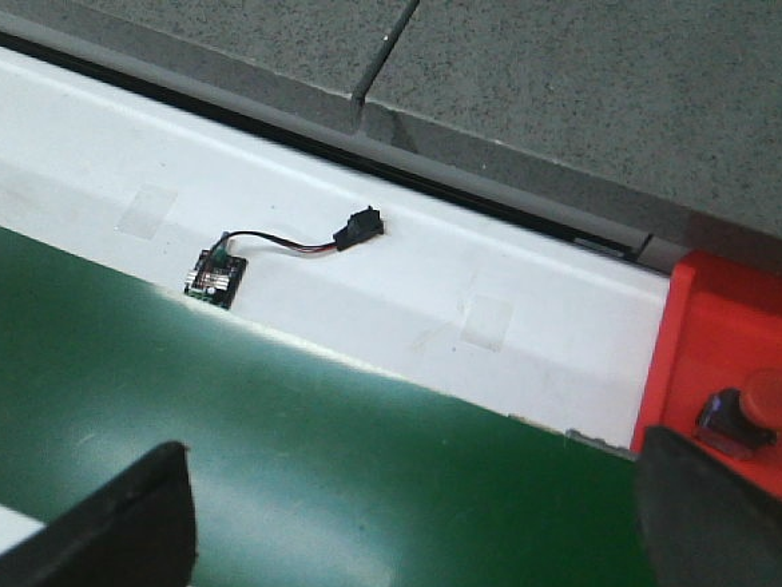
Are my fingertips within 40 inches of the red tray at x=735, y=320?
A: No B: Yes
B: Yes
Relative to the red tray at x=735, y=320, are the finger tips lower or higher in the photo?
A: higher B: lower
B: lower
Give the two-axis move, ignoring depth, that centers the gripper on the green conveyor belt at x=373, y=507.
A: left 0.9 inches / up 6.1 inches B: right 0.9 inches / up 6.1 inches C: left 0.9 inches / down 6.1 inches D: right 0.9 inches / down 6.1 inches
C: left 0.9 inches / down 6.1 inches
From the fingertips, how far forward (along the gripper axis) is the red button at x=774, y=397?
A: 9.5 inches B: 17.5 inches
A: 9.5 inches
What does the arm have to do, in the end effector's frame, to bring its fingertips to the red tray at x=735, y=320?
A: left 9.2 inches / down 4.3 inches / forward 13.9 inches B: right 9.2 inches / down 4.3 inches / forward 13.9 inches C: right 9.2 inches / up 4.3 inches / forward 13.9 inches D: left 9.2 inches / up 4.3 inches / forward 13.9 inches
B: right 9.2 inches / down 4.3 inches / forward 13.9 inches
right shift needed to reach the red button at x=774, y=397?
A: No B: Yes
B: Yes
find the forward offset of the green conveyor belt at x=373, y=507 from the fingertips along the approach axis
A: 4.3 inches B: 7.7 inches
B: 7.7 inches
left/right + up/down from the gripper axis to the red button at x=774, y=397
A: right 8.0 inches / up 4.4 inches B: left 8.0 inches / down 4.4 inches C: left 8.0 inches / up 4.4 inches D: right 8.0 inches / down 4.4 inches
D: right 8.0 inches / down 4.4 inches
